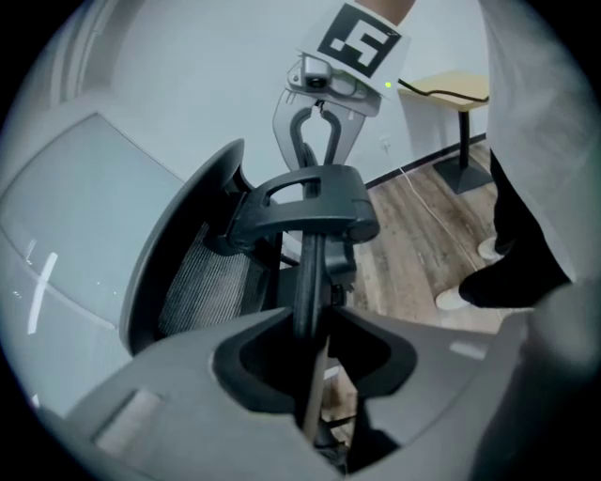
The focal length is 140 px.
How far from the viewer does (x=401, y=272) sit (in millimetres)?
882

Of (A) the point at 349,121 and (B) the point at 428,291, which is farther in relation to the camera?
(B) the point at 428,291

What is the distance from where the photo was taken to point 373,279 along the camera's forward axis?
0.992 metres

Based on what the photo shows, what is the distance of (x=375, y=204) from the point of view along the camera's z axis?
1.258 meters

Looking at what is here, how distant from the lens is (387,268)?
0.963m

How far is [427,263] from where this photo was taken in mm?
786

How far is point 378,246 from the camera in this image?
1.075 meters

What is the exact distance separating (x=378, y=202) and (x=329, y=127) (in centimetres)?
80.3

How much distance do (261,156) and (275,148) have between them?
127mm

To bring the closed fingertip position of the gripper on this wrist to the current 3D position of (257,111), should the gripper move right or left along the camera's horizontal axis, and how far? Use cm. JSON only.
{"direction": "left", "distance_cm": 31.5}

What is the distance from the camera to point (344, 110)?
0.413 feet

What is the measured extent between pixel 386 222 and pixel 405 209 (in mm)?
201

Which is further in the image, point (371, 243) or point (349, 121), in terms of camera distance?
point (371, 243)

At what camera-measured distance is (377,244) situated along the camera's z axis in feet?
3.584

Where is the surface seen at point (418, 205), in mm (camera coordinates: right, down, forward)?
(978, -294, 991)

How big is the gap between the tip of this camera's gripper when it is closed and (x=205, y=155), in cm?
134.6

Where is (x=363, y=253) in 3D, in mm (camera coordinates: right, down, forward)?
(510, 112, 1131)

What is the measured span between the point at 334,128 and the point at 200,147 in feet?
4.081

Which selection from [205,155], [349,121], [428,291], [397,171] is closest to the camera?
[349,121]

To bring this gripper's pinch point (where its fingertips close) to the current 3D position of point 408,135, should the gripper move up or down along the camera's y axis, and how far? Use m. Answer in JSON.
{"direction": "up", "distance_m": 0.969}

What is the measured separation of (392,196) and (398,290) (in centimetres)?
85.2

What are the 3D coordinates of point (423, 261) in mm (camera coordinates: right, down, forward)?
(845, 153, 809)

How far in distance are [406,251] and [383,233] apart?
24.2cm

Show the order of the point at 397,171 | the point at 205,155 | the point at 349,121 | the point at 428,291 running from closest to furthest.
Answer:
the point at 349,121, the point at 428,291, the point at 205,155, the point at 397,171

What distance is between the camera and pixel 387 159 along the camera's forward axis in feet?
3.642

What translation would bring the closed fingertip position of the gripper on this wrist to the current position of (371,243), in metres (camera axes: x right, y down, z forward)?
(0.567, -0.020, 1.016)

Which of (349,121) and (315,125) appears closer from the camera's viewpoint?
(349,121)
